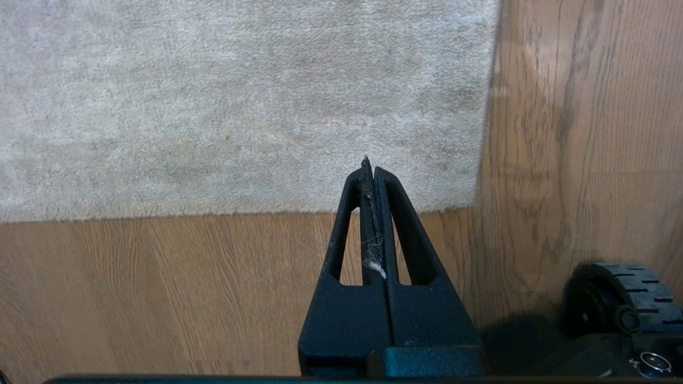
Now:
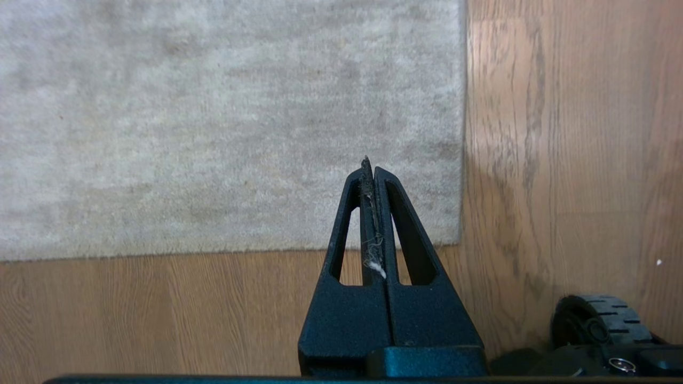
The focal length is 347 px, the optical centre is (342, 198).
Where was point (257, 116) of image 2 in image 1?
[235, 55]
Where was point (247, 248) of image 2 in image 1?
[235, 211]
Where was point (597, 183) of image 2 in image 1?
[645, 138]
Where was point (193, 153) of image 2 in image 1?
[162, 102]
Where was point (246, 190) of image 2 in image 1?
[229, 146]
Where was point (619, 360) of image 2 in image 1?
[651, 355]
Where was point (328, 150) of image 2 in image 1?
[325, 98]
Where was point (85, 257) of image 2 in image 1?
[57, 220]
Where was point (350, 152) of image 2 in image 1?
[351, 101]
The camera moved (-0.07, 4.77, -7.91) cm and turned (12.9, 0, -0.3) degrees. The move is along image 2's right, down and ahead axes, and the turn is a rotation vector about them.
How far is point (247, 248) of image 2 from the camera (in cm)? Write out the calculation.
Same point in image 1: (235, 211)
Lens distortion: small
With the camera's turn undone = (235, 211) rotated by (-12.9, 0, 0.3) degrees = (231, 291)
Disparity in y = 291 - 248 = 43 px
Pixels from centre = 291 - 198 = 93 px
Depth = (focal length * move down - pixels from centre * move ahead) / disparity = (347 * 4.77 - 93 * (-7.91)) / 43 = (1655.19 - (-735.63)) / 43 = 2390.82 / 43 = 55.6 cm
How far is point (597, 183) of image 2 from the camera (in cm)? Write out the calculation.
Same point in image 1: (645, 138)
Lens distortion: small
With the camera's turn undone = (645, 138) rotated by (-12.9, 0, 0.3) degrees = (641, 218)
Disparity in x = 641 - 597 = 44 px
Pixels from centre = 641 - 342 = 299 px
Depth = (focal length * move right - pixels from centre * move ahead) / disparity = (347 * (-0.07) - 299 * (-7.91)) / 44 = (-24.29 - (-2365.09)) / 44 = 2340.8 / 44 = 53.2 cm
